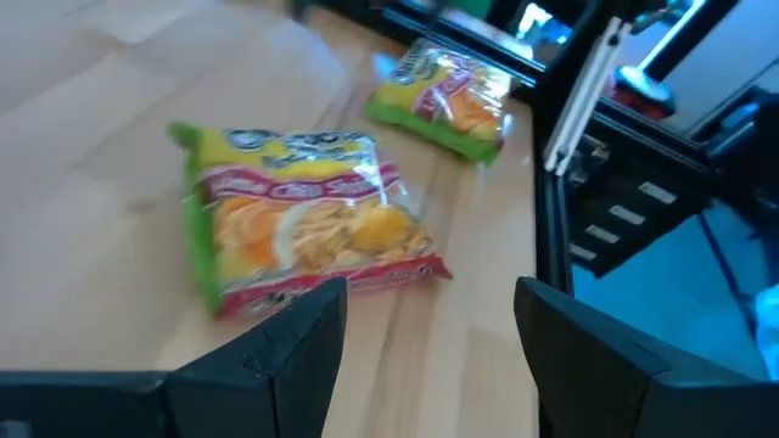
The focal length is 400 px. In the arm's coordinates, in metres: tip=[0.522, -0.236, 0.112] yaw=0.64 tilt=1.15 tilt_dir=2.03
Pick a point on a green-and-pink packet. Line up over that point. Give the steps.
Green-and-pink packet: at (302, 219)
Spot straight below the gripper: (324, 413)
Offset right in the picture ≈ -0.032 m
Offset up in the picture ≈ 0.075 m
Picture right, in the arm's axes = (cos(yaw), sin(yaw)) = (cos(0.64), sin(0.64)) = (0.802, 0.597)
Picture up, in the arm's axes = (-sin(yaw), cos(yaw)) = (-0.597, 0.802)
Move = offset right × picture right + offset up × picture up = -0.032 × (0.802, 0.597) + 0.075 × (-0.597, 0.802) = (-0.070, 0.041) m
Target = tip + move = (0.522, -0.236) + (-0.070, 0.041) = (0.452, -0.195) m
Distance to move = √((-0.070)² + 0.041²) = 0.081 m
Lined up before moving (within 0.02 m)? 0.081 ≥ 0.02, so no
